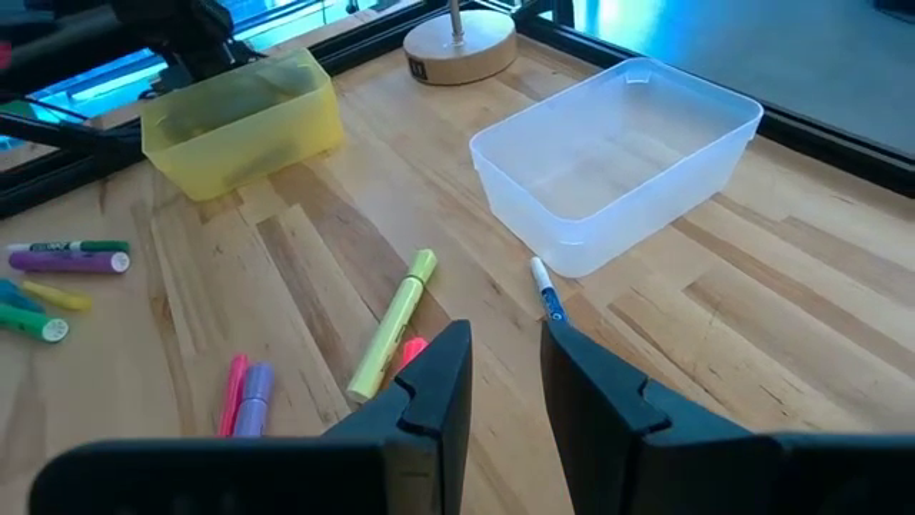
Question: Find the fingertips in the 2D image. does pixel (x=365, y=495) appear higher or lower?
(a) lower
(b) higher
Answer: a

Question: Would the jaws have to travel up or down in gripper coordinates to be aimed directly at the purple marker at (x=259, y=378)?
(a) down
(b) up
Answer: a

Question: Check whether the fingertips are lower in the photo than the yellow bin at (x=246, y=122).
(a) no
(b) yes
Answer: b

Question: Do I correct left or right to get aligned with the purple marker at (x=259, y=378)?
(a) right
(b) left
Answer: b

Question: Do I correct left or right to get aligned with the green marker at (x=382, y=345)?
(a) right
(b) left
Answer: b

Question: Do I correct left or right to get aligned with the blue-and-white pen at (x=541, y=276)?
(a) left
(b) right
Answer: b

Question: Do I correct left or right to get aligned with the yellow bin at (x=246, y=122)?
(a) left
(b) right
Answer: a

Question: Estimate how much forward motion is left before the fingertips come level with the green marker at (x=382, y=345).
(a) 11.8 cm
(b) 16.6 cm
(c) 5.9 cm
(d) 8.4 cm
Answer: b

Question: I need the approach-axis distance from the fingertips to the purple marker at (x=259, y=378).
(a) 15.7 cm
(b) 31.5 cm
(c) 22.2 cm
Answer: a

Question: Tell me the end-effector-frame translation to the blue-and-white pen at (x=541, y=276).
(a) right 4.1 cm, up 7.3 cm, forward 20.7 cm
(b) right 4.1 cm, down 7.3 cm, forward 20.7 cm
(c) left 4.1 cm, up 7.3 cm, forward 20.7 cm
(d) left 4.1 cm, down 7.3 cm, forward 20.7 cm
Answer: b

